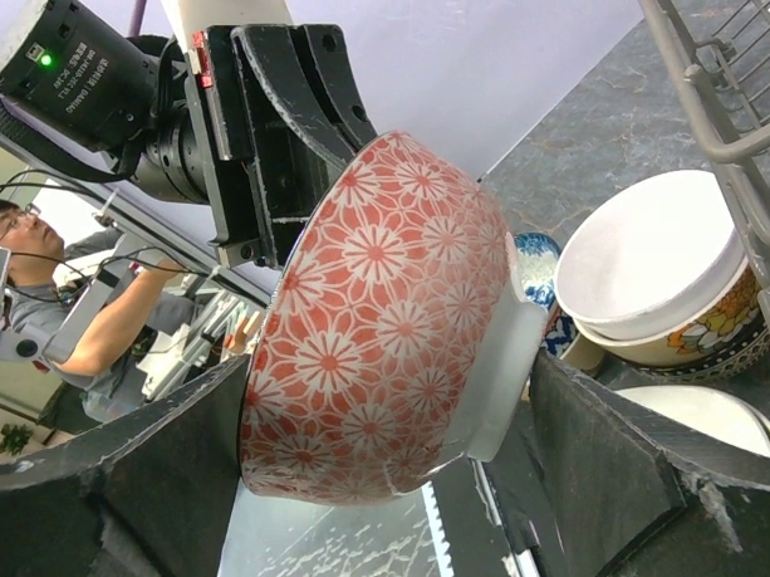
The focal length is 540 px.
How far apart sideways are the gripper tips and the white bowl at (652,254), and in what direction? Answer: 14.4 centimeters right
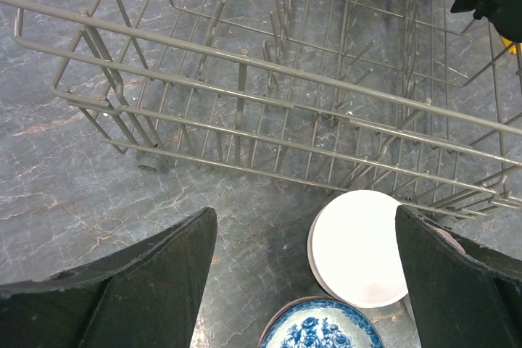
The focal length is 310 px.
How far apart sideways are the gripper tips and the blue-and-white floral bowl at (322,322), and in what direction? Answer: 1.6 centimeters right
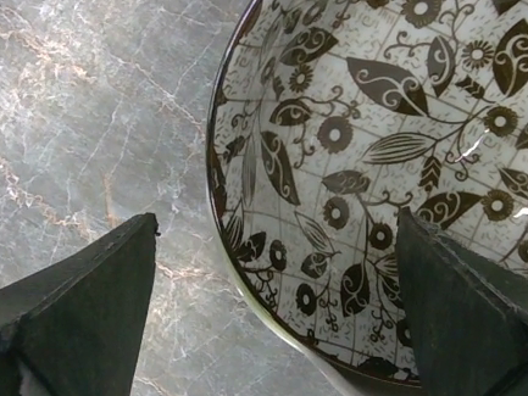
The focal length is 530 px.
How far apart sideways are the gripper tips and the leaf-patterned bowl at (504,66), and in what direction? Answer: 6.3 centimeters right
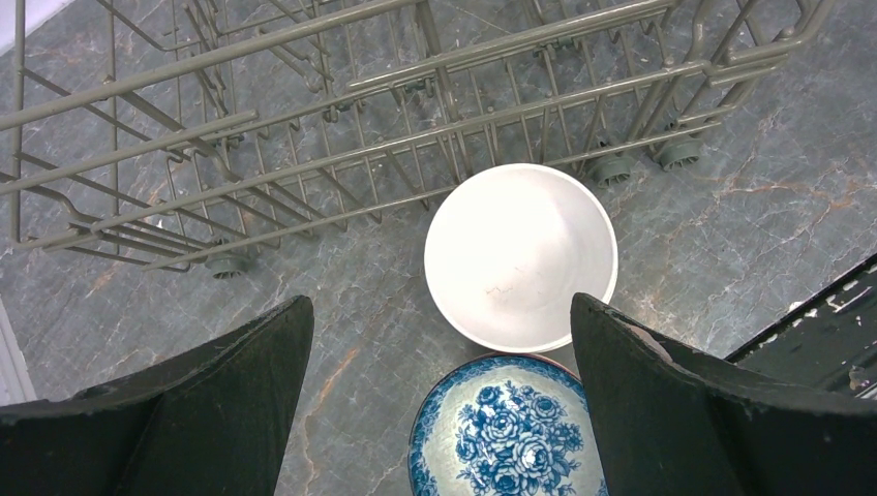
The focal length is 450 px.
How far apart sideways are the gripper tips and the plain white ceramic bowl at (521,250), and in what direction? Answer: 5.4 centimeters right
